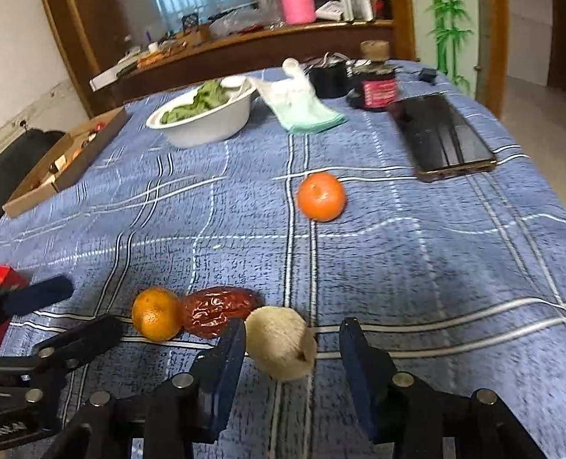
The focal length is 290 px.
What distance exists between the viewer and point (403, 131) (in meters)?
0.26

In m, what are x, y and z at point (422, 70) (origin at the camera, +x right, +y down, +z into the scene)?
(0.212, -0.252, 0.358)

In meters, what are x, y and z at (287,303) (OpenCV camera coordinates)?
(0.003, 0.043, 0.162)

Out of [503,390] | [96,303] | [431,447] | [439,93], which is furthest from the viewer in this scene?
[439,93]

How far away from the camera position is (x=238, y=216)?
9.18 inches

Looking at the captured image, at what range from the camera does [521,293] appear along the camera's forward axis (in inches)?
4.22

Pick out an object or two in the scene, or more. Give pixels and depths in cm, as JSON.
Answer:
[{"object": "pale round fruit", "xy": [280, 342], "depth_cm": 12.3}, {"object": "bowl", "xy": [204, 120], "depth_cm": 29.9}]

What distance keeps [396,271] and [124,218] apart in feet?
0.85

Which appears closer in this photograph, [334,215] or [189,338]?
[189,338]

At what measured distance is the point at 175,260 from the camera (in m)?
0.21

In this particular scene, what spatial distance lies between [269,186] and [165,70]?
0.85 metres

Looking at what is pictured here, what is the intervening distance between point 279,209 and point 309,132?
0.391 feet

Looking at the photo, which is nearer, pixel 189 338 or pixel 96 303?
pixel 189 338

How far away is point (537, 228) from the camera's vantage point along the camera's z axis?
139 millimetres

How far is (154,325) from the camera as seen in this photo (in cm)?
14.6

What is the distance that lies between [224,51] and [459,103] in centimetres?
68.0

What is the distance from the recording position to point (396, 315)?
0.463 ft

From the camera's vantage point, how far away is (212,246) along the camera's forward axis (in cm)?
20.7
